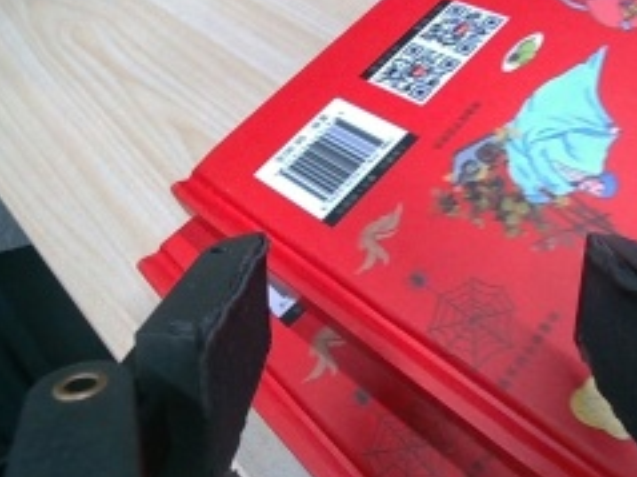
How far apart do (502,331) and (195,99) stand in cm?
16.8

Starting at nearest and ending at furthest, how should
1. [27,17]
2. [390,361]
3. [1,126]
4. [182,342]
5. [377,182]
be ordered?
[182,342], [390,361], [377,182], [1,126], [27,17]

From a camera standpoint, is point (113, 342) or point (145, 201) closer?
point (113, 342)

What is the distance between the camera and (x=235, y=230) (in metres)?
0.156

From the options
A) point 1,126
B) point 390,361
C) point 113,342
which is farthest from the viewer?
point 1,126

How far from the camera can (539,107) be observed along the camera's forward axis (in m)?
0.145

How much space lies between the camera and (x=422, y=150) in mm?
148

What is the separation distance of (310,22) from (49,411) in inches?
8.56

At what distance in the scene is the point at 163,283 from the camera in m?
0.166

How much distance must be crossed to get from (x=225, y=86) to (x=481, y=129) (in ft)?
0.413

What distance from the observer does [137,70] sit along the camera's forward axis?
0.260 meters

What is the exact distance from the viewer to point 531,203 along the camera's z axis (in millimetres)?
130

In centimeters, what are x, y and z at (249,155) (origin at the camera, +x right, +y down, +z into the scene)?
(-1.9, -2.3, 16.6)

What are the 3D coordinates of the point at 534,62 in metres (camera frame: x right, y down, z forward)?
(0.060, -0.048, 0.154)

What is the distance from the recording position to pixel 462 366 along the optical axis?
0.376 ft

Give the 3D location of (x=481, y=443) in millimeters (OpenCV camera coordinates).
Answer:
(33, 41, 114)

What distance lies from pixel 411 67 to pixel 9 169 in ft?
0.567

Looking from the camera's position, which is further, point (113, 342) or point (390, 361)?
point (113, 342)

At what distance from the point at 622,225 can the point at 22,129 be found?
24.1cm

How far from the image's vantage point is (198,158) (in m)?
0.220

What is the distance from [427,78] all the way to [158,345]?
12.2cm

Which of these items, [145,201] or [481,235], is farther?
[145,201]

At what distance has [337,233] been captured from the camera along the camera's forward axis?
0.466 ft
